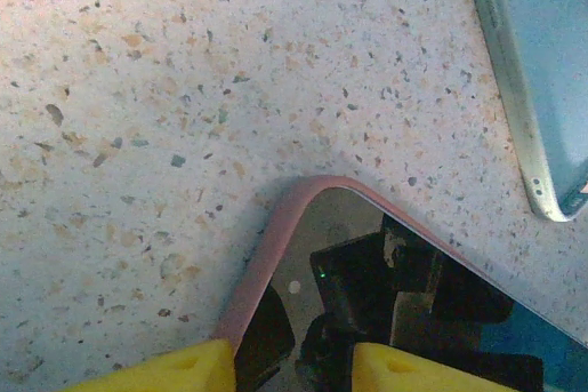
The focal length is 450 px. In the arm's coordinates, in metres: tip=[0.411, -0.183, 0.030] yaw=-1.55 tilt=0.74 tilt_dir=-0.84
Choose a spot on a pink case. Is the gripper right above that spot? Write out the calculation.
Pink case: pixel (259, 261)
Where the gripper would land: (272, 355)
Offset right in the picture ≈ -0.001 m
Offset up in the picture ≈ 0.021 m
Picture right, in the arm's axes = (cos(yaw), sin(yaw)) = (cos(-1.55), sin(-1.55)) = (0.021, -1.000)
Picture up, in the arm's axes = (-sin(yaw), cos(yaw)) = (1.000, 0.021)
Move = offset right × picture right + offset up × picture up = -0.001 × (0.021, -1.000) + 0.021 × (1.000, 0.021) = (0.021, 0.001) m
Target = tip + move = (0.411, -0.183) + (0.021, 0.001) = (0.432, -0.182) m
Distance to move = √(0.021² + 0.001²) = 0.021 m
Lined up (within 0.02 m)? 0.021 ≥ 0.02, so no
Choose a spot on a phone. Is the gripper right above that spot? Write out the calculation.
Phone: pixel (421, 308)
Where the gripper would land: (272, 355)
Offset right in the picture ≈ 0.046 m
Offset up in the picture ≈ 0.005 m
Picture right, in the arm's axes = (cos(yaw), sin(yaw)) = (cos(-1.55), sin(-1.55)) = (0.021, -1.000)
Picture up, in the arm's axes = (-sin(yaw), cos(yaw)) = (1.000, 0.021)
Move = offset right × picture right + offset up × picture up = 0.046 × (0.021, -1.000) + 0.005 × (1.000, 0.021) = (0.006, -0.046) m
Target = tip + move = (0.411, -0.183) + (0.006, -0.046) = (0.417, -0.229) m
Distance to move = √(0.006² + (-0.046)²) = 0.046 m
Lined up (within 0.02 m)? 0.046 ≥ 0.02, so no
